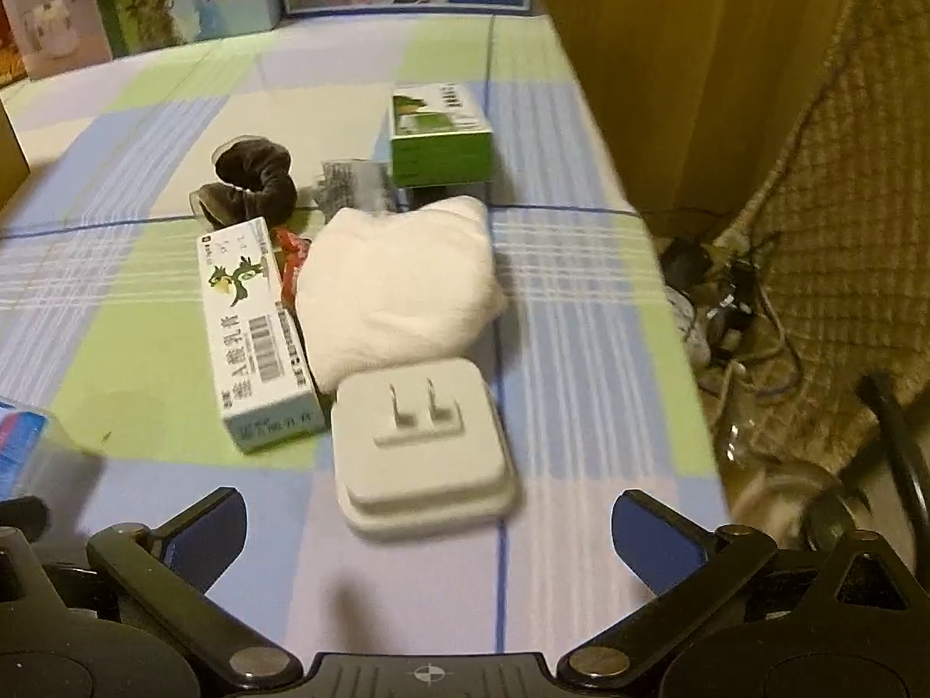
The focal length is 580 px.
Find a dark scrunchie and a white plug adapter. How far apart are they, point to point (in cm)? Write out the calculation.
Dark scrunchie: pixel (253, 184), depth ≈ 32.1 cm
White plug adapter: pixel (421, 452), depth ≈ 20.2 cm
Gap across the image ≈ 16.9 cm
Depth gap = 32.1 − 20.2 = 11.9 cm
Total distance = √(gap across the image² + depth gap²) = √(16.9² + 11.9²) = 20.7 cm
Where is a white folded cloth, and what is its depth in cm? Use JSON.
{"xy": [403, 288], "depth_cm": 23.6}
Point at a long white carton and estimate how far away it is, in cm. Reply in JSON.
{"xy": [260, 335], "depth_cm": 24.5}
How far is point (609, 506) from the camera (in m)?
0.217
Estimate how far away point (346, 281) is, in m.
0.243
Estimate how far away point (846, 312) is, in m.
0.579
